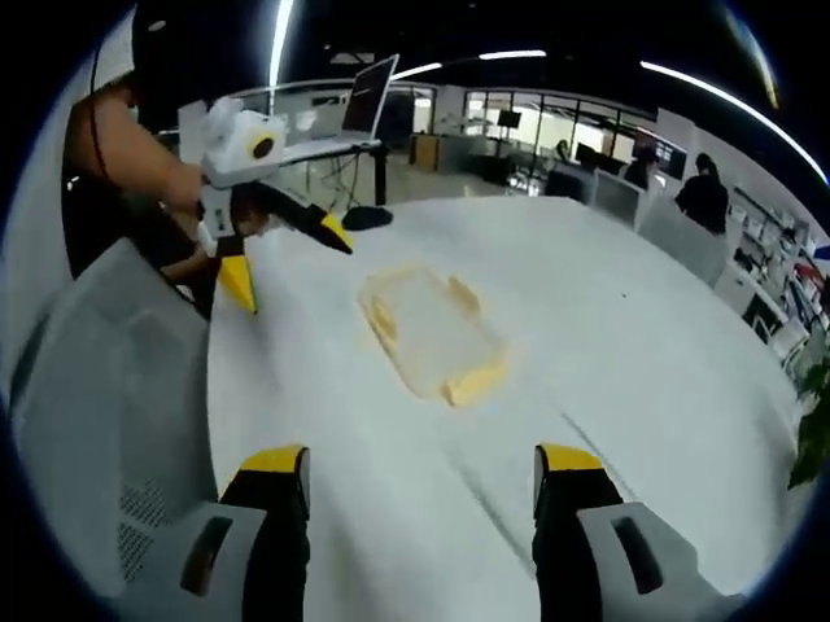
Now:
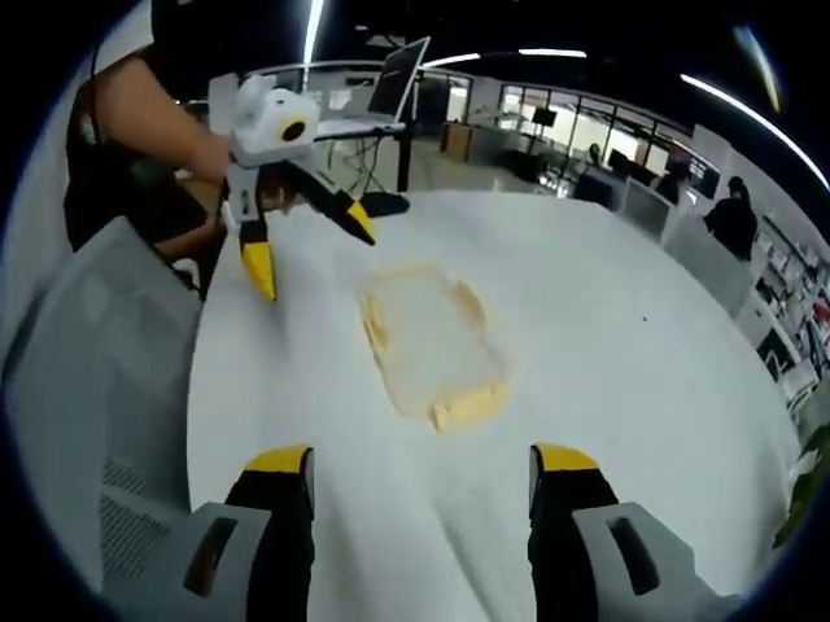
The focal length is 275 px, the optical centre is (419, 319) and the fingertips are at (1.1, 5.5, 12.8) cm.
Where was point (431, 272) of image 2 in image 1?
[423, 273]
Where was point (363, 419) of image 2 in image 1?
[382, 404]
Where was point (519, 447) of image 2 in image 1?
[528, 418]
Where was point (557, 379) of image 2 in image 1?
[550, 354]
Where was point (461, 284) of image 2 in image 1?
[454, 281]
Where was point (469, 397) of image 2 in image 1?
[474, 374]
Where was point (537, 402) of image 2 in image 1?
[536, 374]
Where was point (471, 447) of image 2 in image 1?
[484, 417]
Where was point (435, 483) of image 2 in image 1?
[455, 451]
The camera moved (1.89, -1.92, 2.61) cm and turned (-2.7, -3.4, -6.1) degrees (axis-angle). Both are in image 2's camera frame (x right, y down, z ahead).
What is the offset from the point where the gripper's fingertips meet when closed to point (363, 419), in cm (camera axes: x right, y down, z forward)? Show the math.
Match in image 1: (382, 404)
Lens distortion: too large to triangulate
Depth by eye ≈ 19.6 cm
Right of the camera ≈ -4.2 cm
Down from the camera ≈ 7.6 cm
From the fingertips = (right, down, depth) − fingertips = (-4.2, 7.6, 19.6) − (1.1, 5.5, 12.8) = (-5.3, 2.1, 6.8) cm
Between the fingers? no
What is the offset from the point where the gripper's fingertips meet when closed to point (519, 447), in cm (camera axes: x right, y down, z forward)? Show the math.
Match in image 1: (528, 418)
Lens distortion: too large to triangulate
Depth by eye ≈ 18.7 cm
Right of the camera ≈ 7.7 cm
Down from the camera ≈ 10.0 cm
From the fingertips = (right, down, depth) − fingertips = (7.7, 10.0, 18.7) − (1.1, 5.5, 12.8) = (6.6, 4.5, 5.9) cm
Between the fingers? no
